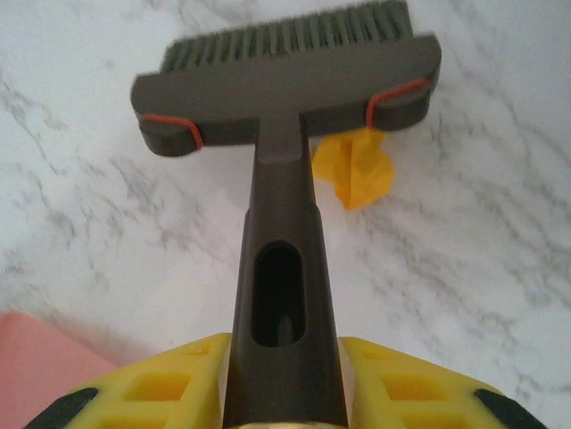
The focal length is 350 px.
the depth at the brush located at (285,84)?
~6.1 in
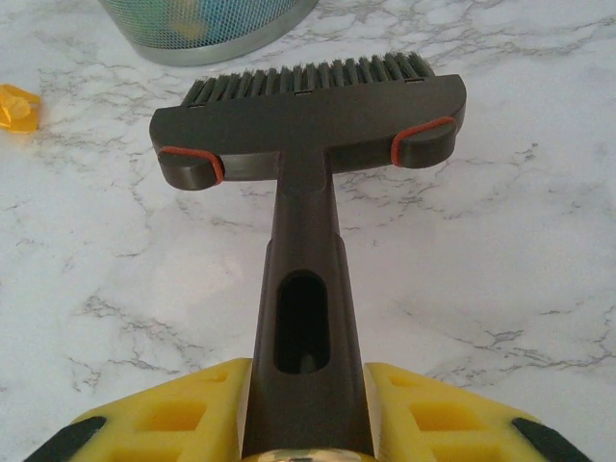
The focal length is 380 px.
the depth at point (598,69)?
~10.1 in
